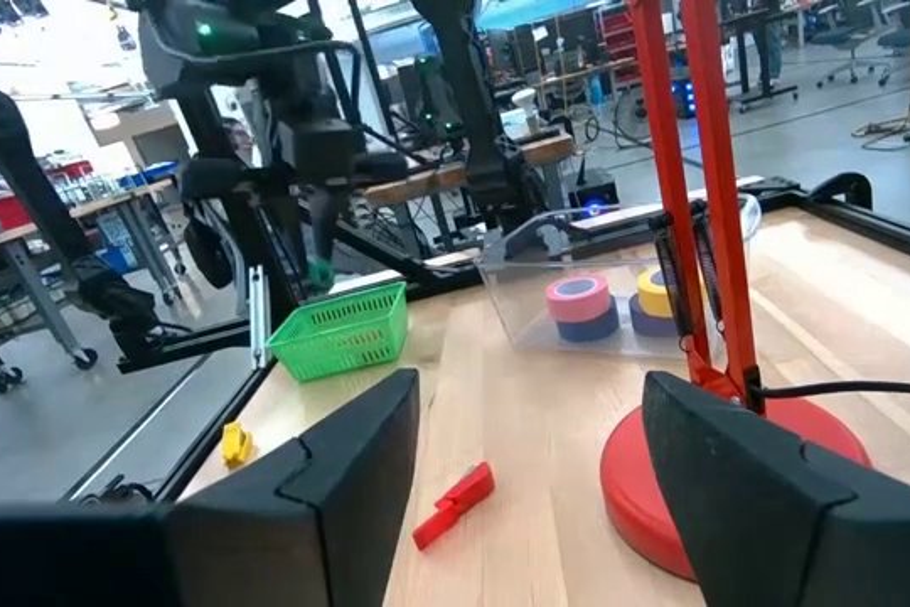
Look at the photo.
how wide would u say the pink tape roll @ [578, 294] is
In inches, please. Leave out the unit. 2.2
Looking at this photo, what's the depth of the green basket (inches)? Leave out the unit. 23.5
Give me the depth of the blue tape roll @ [594, 329]. In inches, please. Leave out the unit. 19.5
